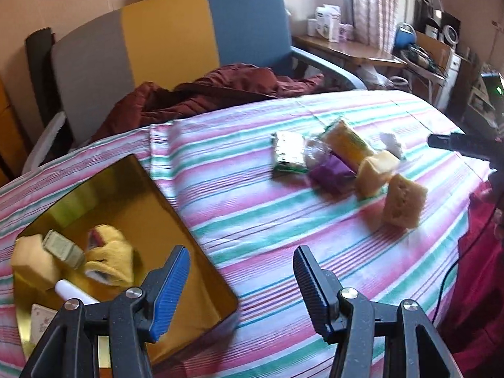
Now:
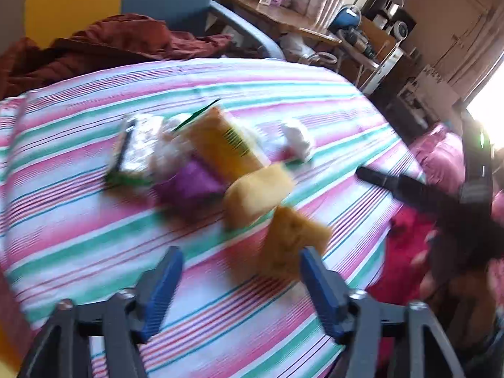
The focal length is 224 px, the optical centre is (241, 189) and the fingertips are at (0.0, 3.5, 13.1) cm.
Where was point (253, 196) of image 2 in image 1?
[376, 166]
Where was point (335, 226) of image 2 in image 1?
[429, 199]
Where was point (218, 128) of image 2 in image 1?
[344, 134]
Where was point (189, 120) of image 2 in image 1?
[324, 132]
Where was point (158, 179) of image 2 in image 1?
[311, 168]
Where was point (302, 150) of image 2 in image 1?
[397, 149]
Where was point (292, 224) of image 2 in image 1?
[401, 184]
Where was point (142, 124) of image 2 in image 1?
[289, 137]
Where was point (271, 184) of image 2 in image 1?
[386, 158]
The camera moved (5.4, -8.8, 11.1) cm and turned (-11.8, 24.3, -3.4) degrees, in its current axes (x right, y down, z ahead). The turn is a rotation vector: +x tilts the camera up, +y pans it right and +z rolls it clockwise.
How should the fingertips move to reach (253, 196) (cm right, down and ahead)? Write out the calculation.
Same point in image 1: (376, 166)
Lens distortion: noticeable, but triangulation still works here
Without the rotation = (376, 166) rotated by (11.8, -24.3, 3.4) degrees = (272, 129)
Shift in y = 129 - 196 = -67 px
Pixels from centre = 129 - 189 = -60 px
Depth = (focal length * move down - pixels from centre * move ahead) / shift = (224 * (-8.8) - (-60) * 11.1) / (-67) = (-1971.2 - (-666)) / (-67) = -1305.2 / (-67) = 19.5 cm
Right of the camera = (x - centre x) * depth / focal length = (253 - 241) * 19.5 / 224 = 1.0 cm
Down from the camera = (y - centre y) * depth / focal length = (196 - 189) * 19.5 / 224 = 0.6 cm
Offset = (right, down, depth) - fingertips = (1.0, 0.6, 19.5) - (0.0, 3.5, 13.1) = (1.0, -2.9, 6.4) cm
Between the fingers? no
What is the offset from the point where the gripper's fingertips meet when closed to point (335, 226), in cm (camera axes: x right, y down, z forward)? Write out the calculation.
Same point in image 1: (429, 199)
Lens distortion: too large to triangulate
Depth by eye ≈ 27.9 cm
Right of the camera ≈ 12.7 cm
Down from the camera ≈ 4.9 cm
Offset = (right, down, depth) - fingertips = (12.7, 4.9, 27.9) - (0.0, 3.5, 13.1) = (12.7, 1.4, 14.8) cm
Between the fingers? no
